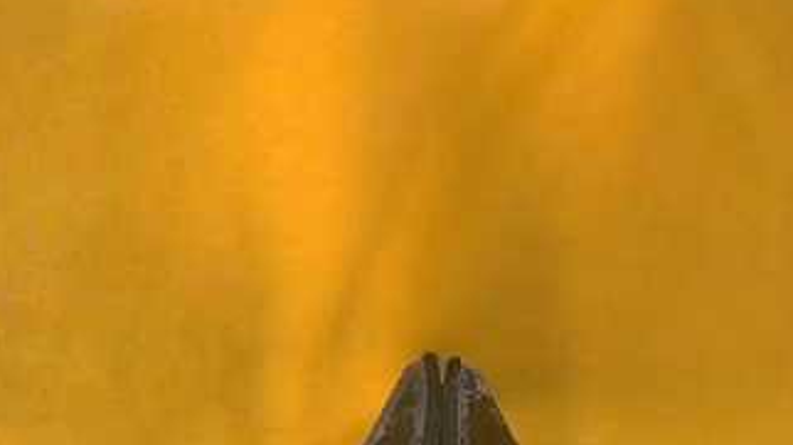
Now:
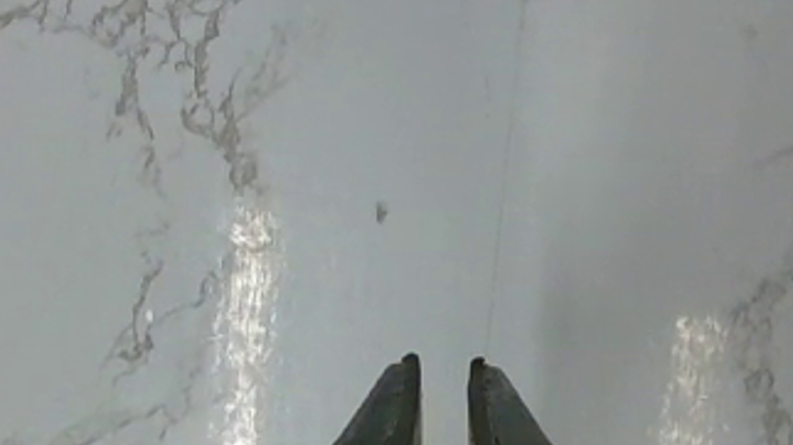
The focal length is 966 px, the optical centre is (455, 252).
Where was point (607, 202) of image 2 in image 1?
out of view
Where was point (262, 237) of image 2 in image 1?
out of view
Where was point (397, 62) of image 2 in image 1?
out of view
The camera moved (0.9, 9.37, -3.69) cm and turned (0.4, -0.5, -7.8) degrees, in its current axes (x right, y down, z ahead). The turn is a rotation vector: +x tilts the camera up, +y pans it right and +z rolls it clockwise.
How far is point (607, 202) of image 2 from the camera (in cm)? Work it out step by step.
In image 1: out of view, so can't triangulate
Depth by eye ≈ 21.6 cm
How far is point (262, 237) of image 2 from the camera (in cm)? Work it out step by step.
In image 1: out of view, so can't triangulate
Depth by eye ≈ 22.2 cm
